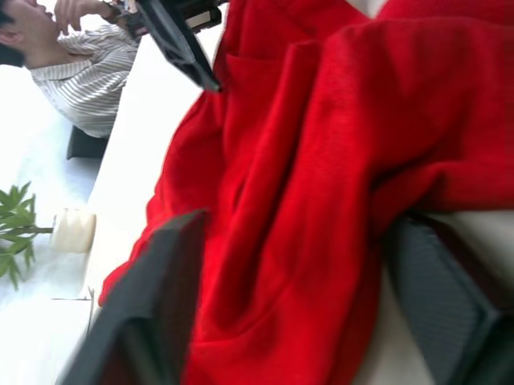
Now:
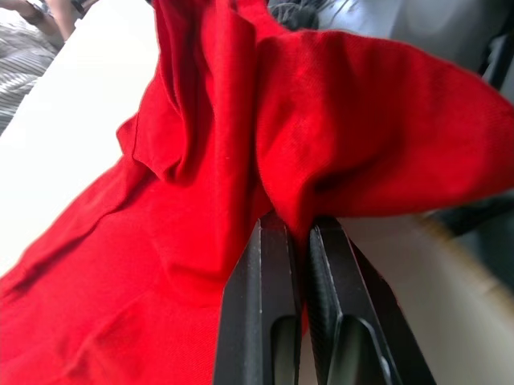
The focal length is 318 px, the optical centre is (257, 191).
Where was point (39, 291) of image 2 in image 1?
hidden
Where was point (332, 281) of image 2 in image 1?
on the gripper
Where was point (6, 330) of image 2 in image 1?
hidden
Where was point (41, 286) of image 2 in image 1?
hidden
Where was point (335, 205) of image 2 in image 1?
on the gripper
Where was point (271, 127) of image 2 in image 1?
moved
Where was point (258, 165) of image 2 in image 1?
moved
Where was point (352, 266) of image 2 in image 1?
on the gripper
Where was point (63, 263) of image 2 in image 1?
hidden
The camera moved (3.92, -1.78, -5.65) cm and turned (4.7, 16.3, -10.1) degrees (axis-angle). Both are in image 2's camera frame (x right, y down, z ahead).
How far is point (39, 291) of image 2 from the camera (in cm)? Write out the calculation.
In image 1: hidden, so can't triangulate
Depth ≈ 22.1 cm
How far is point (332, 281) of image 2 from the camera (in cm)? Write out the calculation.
In image 1: it moves with the camera, so can't triangulate
Depth ≈ 6.3 cm
